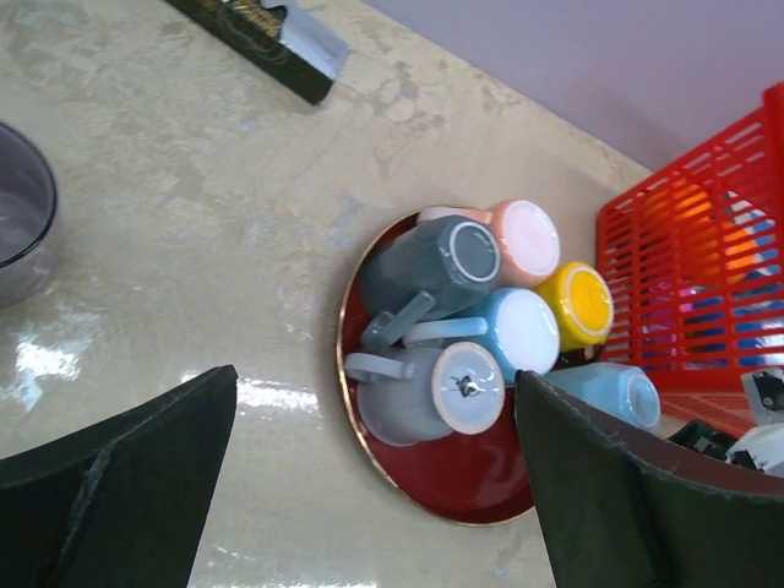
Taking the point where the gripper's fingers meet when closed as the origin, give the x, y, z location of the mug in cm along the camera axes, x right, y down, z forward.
18.4, 5.6, 25.5
